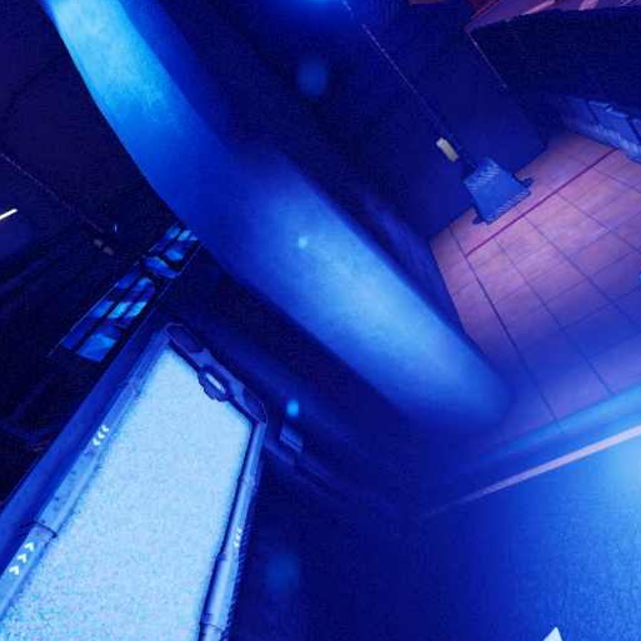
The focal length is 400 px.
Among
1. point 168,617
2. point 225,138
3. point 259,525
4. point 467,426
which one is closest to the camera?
point 168,617

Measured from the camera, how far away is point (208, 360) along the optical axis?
13.5ft

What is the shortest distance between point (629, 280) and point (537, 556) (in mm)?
3939

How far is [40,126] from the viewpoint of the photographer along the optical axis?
28.9ft

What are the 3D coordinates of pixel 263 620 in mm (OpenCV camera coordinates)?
(-620, 3161, 4247)

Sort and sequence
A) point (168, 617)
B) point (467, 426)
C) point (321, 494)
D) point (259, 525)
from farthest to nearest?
point (467, 426) → point (321, 494) → point (259, 525) → point (168, 617)

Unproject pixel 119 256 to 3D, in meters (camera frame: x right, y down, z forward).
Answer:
(-5.53, -1.75, 10.62)

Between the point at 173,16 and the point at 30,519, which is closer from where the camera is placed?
the point at 30,519

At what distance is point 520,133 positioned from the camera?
957 centimetres

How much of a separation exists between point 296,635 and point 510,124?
10.5 m

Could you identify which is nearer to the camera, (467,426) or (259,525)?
(259,525)

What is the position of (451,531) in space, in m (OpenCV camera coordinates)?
(1.77, 2.88, 5.62)

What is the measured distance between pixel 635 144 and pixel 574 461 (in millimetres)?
5541

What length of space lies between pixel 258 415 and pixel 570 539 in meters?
3.69

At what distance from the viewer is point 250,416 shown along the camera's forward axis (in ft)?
14.2

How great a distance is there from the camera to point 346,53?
9159 millimetres

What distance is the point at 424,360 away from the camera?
5.35m

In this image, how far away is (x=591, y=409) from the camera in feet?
16.8

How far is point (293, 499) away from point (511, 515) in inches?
110

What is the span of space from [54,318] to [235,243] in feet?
28.2

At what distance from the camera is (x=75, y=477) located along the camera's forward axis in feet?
8.13

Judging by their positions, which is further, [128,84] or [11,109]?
[11,109]

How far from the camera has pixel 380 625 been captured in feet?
17.7
